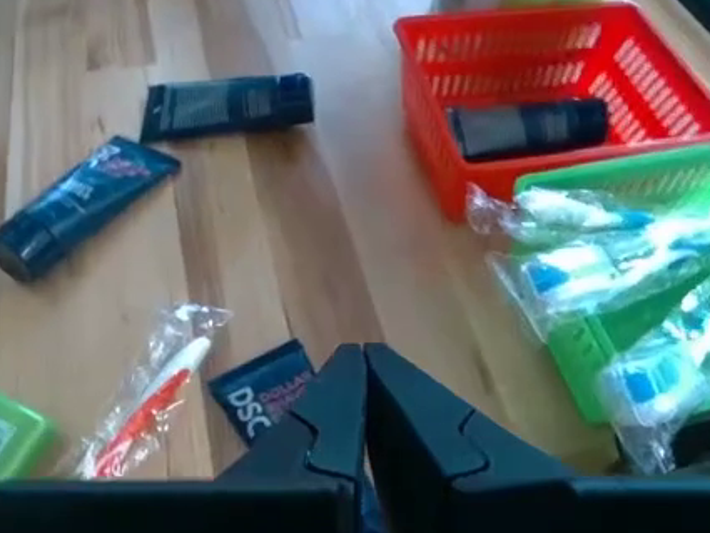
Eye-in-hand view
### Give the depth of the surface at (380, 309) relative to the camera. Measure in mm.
268 mm.

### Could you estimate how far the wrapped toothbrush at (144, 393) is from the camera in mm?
223 mm.

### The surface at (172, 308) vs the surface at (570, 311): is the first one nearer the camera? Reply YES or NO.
NO.

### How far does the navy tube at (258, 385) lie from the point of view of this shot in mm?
233 mm.

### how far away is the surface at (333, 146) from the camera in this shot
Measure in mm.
321 mm.

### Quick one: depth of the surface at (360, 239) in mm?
288 mm.

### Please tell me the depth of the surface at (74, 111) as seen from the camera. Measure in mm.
312 mm.

